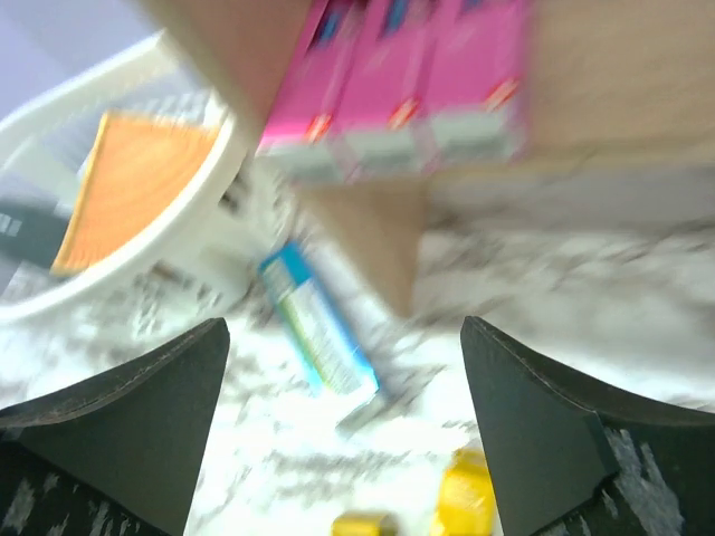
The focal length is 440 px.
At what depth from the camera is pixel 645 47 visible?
0.185 m

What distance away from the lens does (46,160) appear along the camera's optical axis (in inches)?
23.11

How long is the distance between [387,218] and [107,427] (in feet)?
0.958

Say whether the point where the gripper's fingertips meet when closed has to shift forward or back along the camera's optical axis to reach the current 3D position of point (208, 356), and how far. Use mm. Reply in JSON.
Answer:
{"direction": "back", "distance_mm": 18}

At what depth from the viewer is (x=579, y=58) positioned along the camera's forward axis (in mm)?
195

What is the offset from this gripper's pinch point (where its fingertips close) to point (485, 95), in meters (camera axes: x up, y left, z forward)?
(0.084, -0.052, 0.012)

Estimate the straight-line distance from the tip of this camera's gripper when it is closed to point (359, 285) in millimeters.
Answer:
292

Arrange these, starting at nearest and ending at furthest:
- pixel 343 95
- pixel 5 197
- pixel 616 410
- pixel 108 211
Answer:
1. pixel 616 410
2. pixel 343 95
3. pixel 108 211
4. pixel 5 197

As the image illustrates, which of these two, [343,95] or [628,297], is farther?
[628,297]

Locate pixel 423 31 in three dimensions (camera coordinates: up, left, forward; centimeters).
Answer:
(10.5, -2.8, 19.2)

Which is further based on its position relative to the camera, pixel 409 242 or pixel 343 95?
pixel 409 242

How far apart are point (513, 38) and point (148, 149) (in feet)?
1.613

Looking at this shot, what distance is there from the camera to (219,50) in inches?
7.00

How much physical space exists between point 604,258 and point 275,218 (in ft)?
1.053

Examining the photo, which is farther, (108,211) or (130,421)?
(108,211)

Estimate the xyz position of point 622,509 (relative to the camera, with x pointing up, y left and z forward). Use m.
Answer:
(-0.035, -0.038, 0.062)

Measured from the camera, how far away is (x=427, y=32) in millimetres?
190

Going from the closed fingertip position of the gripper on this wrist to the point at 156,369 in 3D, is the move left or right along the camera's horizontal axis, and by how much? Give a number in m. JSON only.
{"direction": "left", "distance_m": 0.040}

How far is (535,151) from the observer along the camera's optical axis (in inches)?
7.17

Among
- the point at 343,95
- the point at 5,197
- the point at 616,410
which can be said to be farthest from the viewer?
the point at 5,197

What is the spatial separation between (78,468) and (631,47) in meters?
0.239

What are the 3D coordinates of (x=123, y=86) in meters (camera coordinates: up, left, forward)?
(0.226, 0.291, 0.532)

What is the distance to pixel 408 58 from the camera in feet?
0.612

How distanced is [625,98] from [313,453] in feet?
1.115

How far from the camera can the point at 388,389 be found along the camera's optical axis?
38.1 cm

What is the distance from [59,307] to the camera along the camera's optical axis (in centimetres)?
35.5

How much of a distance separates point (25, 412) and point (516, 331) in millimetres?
346
